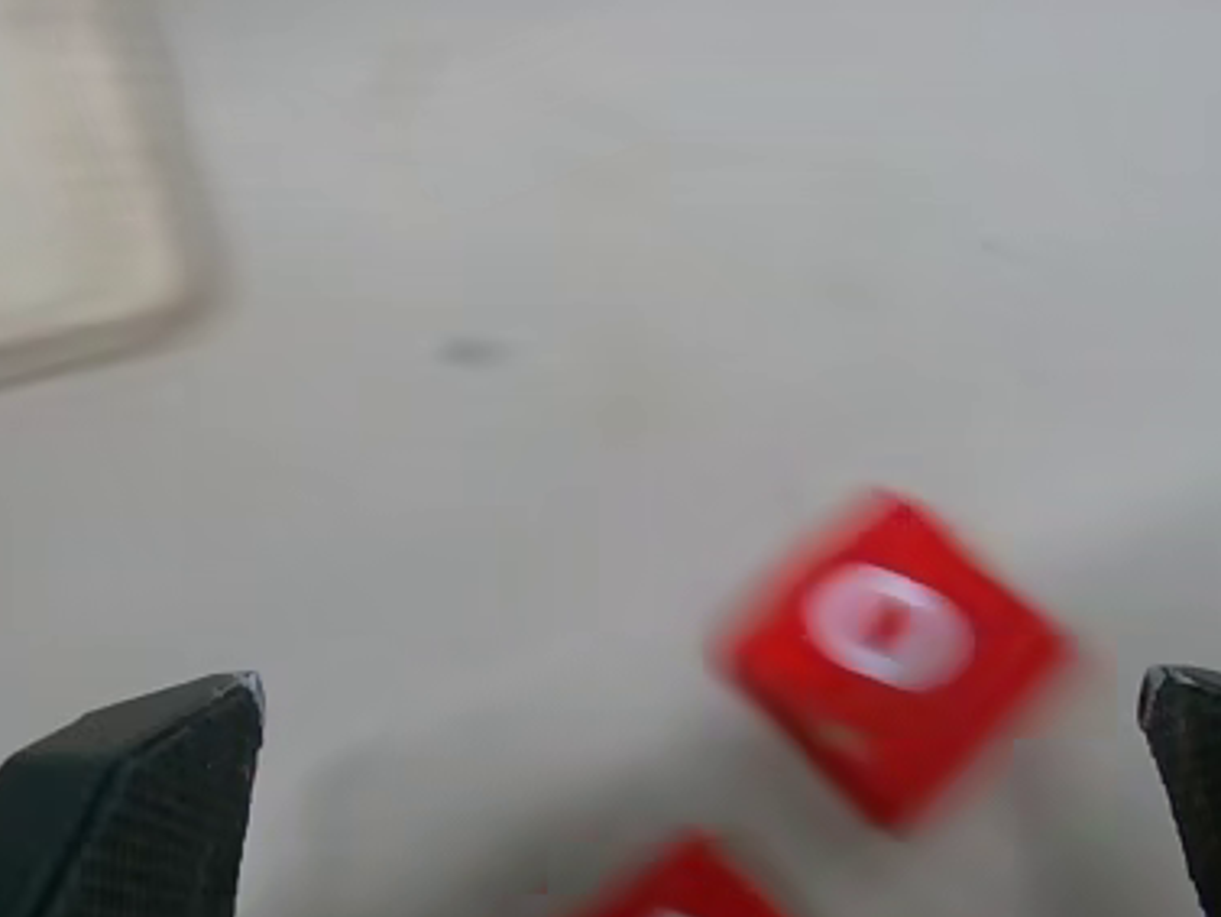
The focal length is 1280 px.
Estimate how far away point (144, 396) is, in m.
0.167
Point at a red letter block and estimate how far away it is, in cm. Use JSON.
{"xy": [892, 656], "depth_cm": 14.4}
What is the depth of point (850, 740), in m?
0.138
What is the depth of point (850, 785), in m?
0.140
